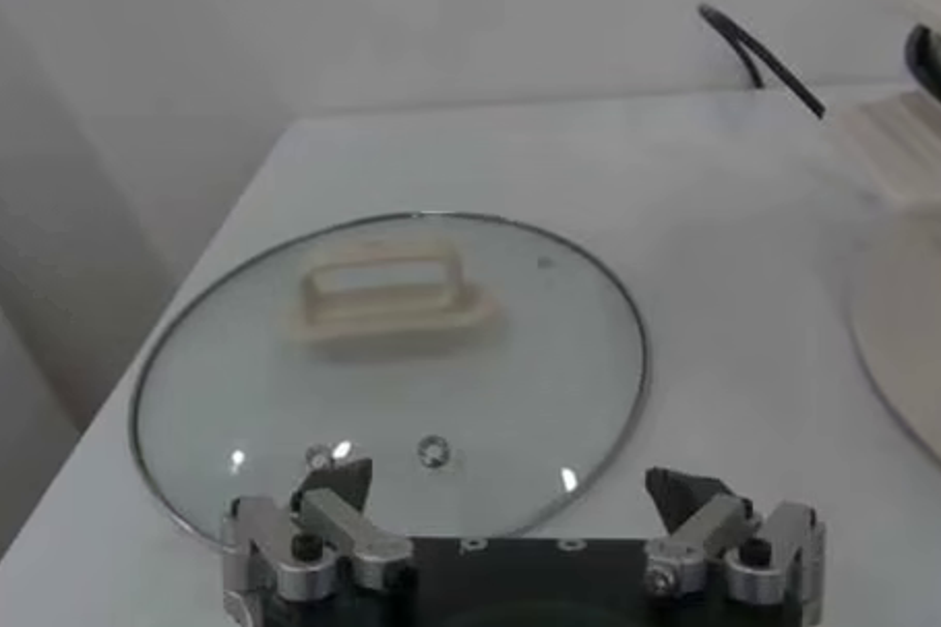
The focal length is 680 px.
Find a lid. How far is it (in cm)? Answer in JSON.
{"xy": [422, 342], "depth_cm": 37.6}
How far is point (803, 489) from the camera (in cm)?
29.6
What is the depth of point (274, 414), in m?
0.34
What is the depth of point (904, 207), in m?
0.23
